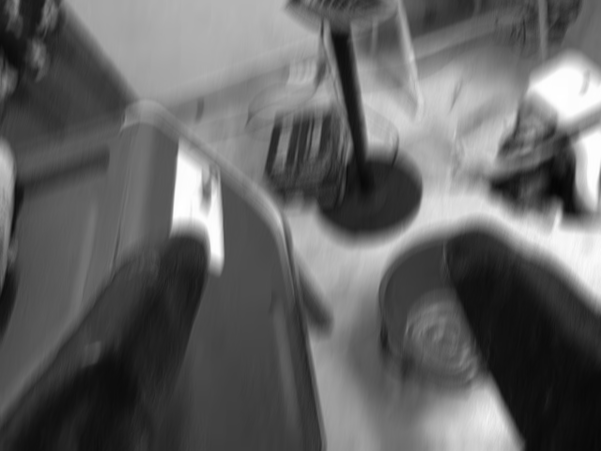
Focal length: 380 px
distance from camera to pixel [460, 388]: 55.9 centimetres
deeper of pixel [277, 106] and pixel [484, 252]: pixel [277, 106]
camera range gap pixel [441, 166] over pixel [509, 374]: 94.5 centimetres
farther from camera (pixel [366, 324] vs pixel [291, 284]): pixel [366, 324]
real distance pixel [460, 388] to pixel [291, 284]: 33.7 centimetres
